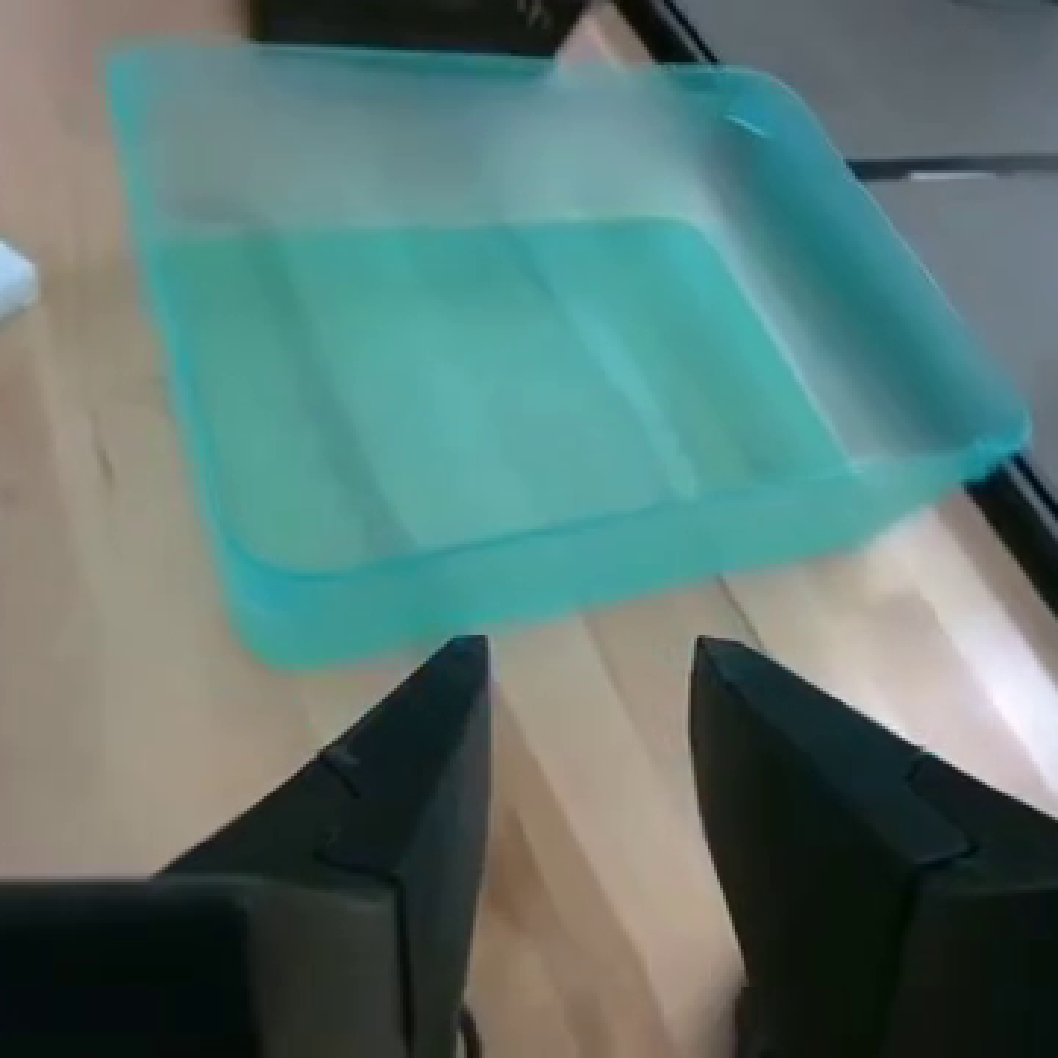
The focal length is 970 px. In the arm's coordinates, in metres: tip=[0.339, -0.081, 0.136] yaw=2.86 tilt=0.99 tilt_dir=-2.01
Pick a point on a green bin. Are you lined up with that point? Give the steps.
Green bin: pixel (524, 354)
Spot straight below the gripper: (411, 959)
Offset right in the image ~ 0.026 m
Offset up in the image ~ 0.205 m
Image right, in the arm's axes = (cos(yaw), sin(yaw)) = (cos(2.86), sin(2.86)) = (-0.961, 0.278)
Image up, in the arm's axes = (-sin(yaw), cos(yaw)) = (-0.278, -0.961)
Move = offset right * image right + offset up * image up = 0.026 * (-0.961, 0.278) + 0.205 * (-0.278, -0.961) = (-0.082, -0.190) m
New position = tip + move = (0.339, -0.081) + (-0.082, -0.190) = (0.257, -0.271) m
Distance to move = sqrt((-0.082)**2 + (-0.190)**2) = 0.207 m
Lined up (within 0.02 m)? 0.207 >= 0.02, so no
